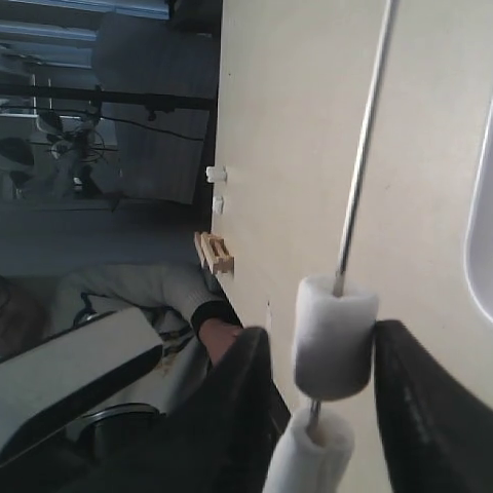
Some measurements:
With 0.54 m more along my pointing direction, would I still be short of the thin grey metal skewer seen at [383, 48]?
No.
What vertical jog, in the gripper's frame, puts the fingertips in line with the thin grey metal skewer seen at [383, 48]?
Up 0.066 m.
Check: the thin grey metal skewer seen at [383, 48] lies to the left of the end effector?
No.
